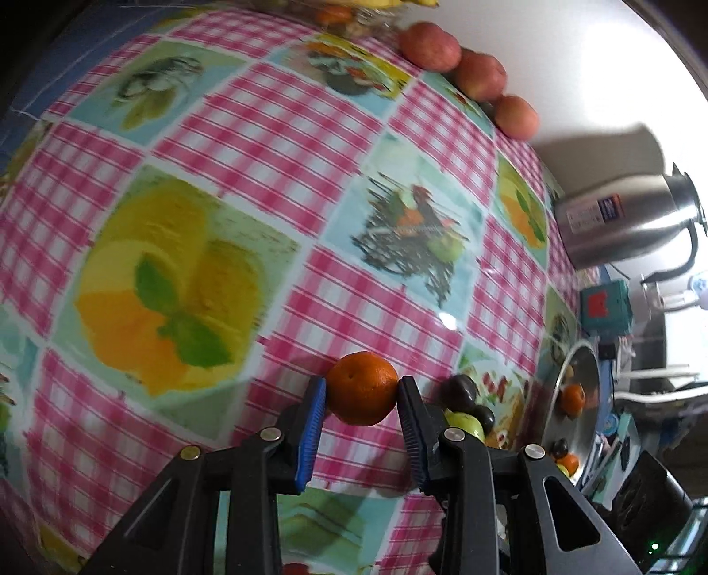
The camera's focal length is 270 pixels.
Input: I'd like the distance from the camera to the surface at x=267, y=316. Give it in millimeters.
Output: Estimated at 130 mm.
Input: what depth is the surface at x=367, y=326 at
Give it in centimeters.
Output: 15.3 cm, roughly.
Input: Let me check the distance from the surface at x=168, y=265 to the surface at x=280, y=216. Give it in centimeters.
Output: Straight line: 6.6 cm.
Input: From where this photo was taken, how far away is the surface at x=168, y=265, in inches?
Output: That's 4.3 in.
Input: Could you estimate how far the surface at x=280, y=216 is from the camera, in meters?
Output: Roughly 0.138 m.
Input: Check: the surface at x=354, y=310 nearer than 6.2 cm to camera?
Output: No
